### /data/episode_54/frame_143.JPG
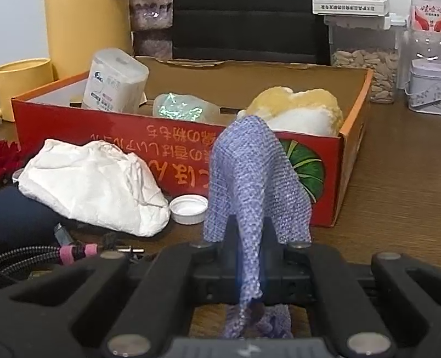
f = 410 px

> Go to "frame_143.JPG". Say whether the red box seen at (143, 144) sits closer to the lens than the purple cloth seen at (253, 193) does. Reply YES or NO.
NO
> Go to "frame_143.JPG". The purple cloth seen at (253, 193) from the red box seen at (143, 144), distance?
8.6 inches
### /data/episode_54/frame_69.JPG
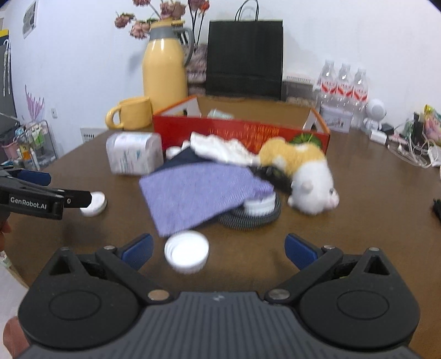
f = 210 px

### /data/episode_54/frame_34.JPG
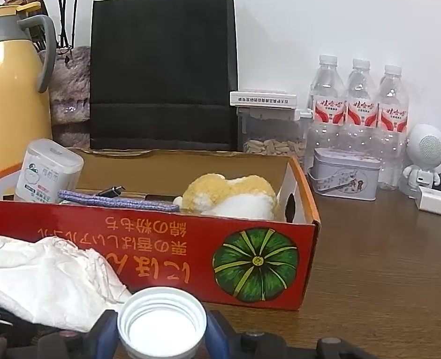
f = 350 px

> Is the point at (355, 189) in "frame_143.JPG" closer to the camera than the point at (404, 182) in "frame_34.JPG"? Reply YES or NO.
YES
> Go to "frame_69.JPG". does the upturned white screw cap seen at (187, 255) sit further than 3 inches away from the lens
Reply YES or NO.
YES
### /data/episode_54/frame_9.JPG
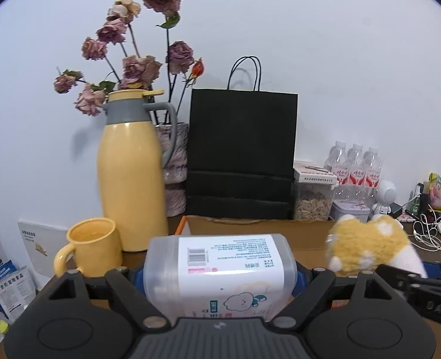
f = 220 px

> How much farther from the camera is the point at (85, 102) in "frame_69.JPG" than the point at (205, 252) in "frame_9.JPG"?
35.7 inches
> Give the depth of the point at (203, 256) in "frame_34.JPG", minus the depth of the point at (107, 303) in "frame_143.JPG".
6.4 inches
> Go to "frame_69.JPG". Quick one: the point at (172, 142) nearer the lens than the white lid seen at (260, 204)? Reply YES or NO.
NO
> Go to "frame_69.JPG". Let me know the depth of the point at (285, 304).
2.1 inches
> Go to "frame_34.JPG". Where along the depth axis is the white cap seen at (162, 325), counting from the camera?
5.3 inches
